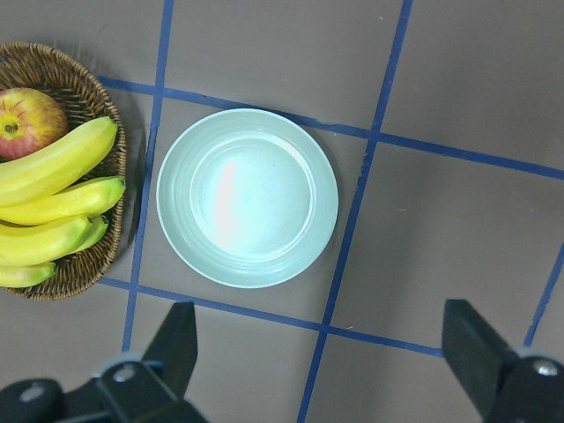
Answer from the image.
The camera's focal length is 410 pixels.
fingertip-to-apple displacement (meters; positive means right and down and forward):
(-0.262, -0.073, 0.249)
the plate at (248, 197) depth along approach from the gripper tips (meters):
0.304
the plate lateral offset from the jaws (meters; positive means right):
-0.064
